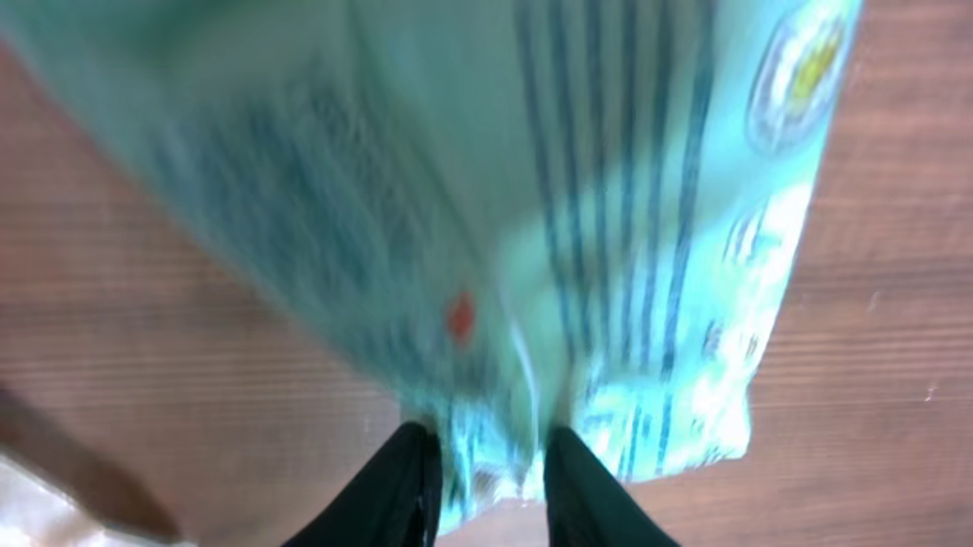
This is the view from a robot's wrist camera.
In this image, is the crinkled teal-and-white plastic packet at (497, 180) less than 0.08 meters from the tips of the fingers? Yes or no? yes
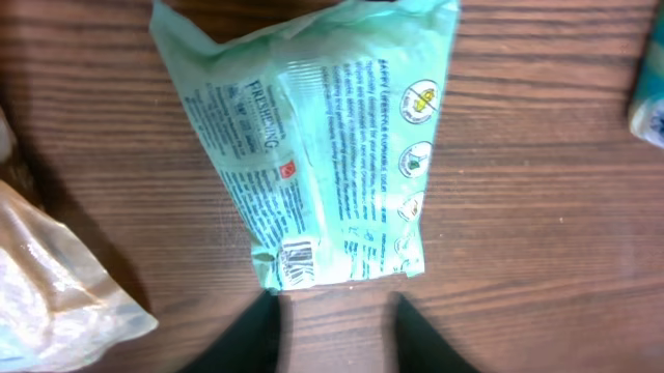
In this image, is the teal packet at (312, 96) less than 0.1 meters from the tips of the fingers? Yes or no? yes
